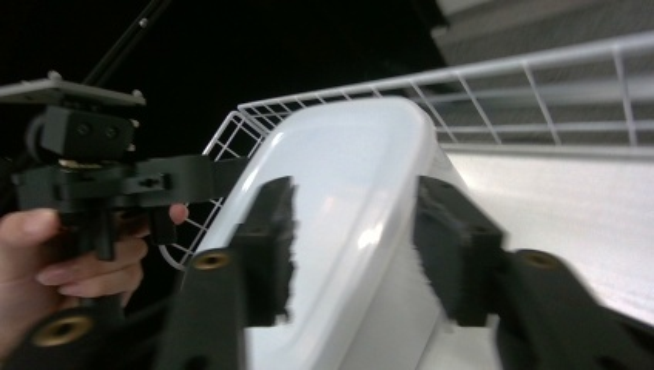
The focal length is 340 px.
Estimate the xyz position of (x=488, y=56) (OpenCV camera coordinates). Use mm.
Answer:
(724, -576, 1493)

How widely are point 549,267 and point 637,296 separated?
7.8 centimetres

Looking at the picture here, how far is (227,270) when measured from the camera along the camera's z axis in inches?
2.65

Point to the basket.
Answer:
(540, 85)

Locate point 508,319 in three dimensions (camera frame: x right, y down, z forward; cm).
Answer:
(3.5, 2.6, 6.5)

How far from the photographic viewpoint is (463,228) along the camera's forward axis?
0.070 meters

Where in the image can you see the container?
(355,208)

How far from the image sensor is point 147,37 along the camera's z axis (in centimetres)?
77.6

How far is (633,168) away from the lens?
12.8cm

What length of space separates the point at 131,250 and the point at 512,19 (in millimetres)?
1779

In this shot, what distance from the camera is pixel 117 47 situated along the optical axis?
2.436ft

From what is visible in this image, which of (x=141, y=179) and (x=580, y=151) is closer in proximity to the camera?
(x=580, y=151)

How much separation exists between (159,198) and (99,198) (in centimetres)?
2.9

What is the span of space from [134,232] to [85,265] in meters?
0.031

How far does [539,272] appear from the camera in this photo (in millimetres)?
64

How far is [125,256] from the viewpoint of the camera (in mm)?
204

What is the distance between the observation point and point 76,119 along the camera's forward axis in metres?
0.189

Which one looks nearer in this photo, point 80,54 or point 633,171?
point 633,171

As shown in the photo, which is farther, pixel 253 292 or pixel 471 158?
pixel 471 158
